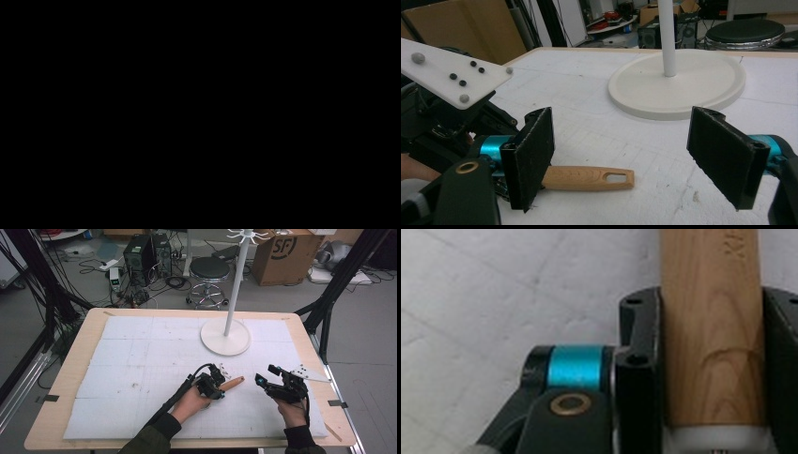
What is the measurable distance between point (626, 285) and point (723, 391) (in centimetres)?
4.6

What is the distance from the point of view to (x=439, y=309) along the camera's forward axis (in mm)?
121

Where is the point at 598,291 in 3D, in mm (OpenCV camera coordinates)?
(0, -12, 116)

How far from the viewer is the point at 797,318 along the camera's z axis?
7.5 cm

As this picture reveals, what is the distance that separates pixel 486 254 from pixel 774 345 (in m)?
0.076

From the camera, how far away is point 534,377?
81 millimetres

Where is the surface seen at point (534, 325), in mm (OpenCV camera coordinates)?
(-15, -4, 117)

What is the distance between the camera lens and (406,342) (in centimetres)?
12.1

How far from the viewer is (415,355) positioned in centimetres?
12.0

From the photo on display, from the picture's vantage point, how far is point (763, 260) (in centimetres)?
11.2

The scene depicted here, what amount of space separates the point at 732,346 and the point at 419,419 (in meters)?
0.076

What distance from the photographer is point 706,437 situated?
0.079m

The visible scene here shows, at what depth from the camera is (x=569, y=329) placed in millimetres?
116

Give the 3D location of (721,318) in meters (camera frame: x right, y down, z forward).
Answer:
(0.020, -0.004, 0.078)

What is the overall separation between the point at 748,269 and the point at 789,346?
1.7cm

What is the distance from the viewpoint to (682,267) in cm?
8.1

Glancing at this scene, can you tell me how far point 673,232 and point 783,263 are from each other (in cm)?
4.2

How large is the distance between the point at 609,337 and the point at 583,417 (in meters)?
0.050
